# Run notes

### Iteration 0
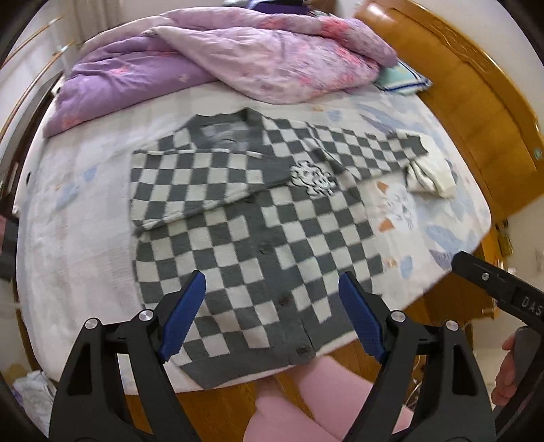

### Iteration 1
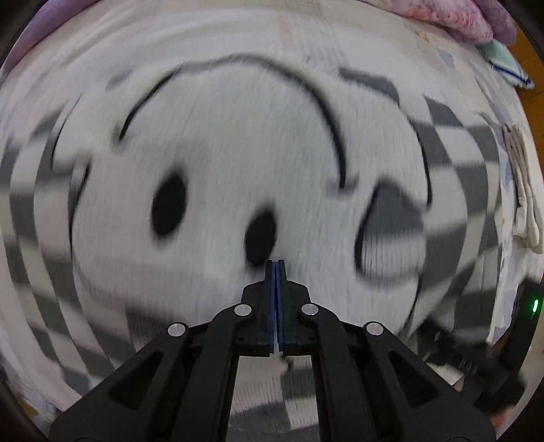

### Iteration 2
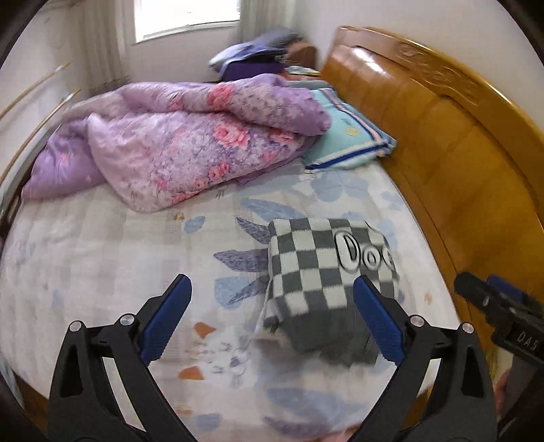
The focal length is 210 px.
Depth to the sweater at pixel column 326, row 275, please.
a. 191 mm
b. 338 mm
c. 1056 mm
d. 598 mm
b.
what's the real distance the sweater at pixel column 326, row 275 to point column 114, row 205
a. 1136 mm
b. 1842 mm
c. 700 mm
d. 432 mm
c.
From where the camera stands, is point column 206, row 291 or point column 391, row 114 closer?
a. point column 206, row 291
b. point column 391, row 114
a.
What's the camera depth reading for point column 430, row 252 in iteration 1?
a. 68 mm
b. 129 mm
b.
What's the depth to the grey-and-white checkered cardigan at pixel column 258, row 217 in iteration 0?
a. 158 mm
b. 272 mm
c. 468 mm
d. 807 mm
c.
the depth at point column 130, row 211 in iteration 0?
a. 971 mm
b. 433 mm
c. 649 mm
b.
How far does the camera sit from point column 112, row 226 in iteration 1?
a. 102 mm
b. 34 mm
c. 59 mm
a.
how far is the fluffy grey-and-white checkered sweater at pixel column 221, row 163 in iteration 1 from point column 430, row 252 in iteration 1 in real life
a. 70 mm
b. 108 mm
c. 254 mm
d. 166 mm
d.
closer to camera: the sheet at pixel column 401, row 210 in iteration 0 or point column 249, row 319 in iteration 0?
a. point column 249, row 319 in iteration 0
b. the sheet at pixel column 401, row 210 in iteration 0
a.
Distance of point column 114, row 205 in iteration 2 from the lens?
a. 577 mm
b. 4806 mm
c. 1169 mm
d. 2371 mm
a.
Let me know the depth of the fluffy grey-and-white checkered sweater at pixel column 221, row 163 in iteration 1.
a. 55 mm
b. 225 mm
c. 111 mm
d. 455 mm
c.
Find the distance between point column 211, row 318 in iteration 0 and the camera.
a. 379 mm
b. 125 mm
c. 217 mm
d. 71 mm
a.
